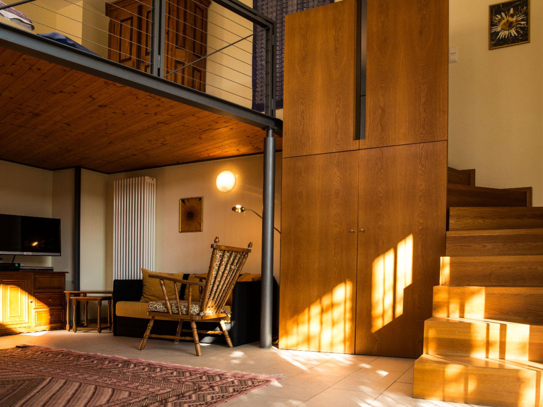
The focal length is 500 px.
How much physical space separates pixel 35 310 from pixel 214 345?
2.61m

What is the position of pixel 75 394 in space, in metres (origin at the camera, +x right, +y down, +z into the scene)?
(-1.17, 1.14, 3.01)

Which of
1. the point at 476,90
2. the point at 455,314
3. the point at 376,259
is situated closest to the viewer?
the point at 455,314

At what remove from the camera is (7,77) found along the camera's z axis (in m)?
3.80

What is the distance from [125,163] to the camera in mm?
6863

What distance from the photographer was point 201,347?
483cm

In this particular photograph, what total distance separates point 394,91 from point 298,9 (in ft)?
7.93

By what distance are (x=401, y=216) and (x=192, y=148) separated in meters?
2.78

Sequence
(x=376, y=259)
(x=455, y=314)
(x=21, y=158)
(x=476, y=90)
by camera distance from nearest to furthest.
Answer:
(x=455, y=314) < (x=376, y=259) < (x=476, y=90) < (x=21, y=158)

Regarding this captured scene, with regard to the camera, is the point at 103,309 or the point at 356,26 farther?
the point at 103,309

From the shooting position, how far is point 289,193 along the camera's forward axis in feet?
15.8

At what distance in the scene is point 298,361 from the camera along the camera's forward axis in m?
4.08

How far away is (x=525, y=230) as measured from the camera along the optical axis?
385 centimetres

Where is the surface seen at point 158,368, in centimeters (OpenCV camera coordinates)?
(-85, 124, 377)

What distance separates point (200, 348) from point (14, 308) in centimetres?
280

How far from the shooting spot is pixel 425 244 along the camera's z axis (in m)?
4.19

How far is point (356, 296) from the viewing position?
442cm

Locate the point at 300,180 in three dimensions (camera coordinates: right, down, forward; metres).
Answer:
(0.28, -0.22, 4.79)

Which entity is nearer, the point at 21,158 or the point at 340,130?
the point at 340,130

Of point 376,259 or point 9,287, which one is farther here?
point 9,287

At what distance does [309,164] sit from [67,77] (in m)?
2.21

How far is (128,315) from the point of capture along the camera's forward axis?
5.47 metres

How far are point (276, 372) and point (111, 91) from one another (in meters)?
2.58
